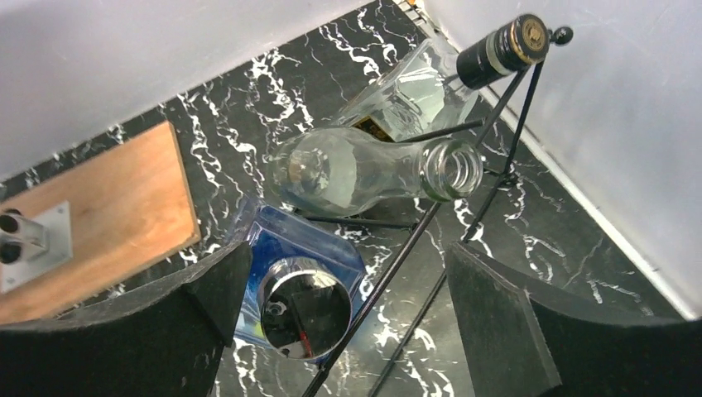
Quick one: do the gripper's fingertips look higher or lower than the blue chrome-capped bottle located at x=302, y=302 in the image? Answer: higher
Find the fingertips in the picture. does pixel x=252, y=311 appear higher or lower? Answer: lower
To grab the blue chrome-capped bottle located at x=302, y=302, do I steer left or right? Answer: left
